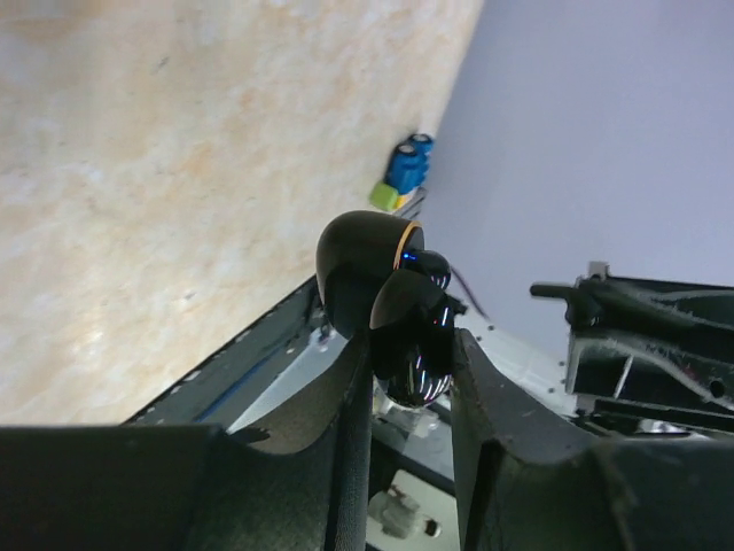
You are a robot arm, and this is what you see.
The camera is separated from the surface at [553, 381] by 58 cm.
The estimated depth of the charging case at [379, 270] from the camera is 14 cm.
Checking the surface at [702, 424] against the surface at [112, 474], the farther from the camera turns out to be the surface at [702, 424].
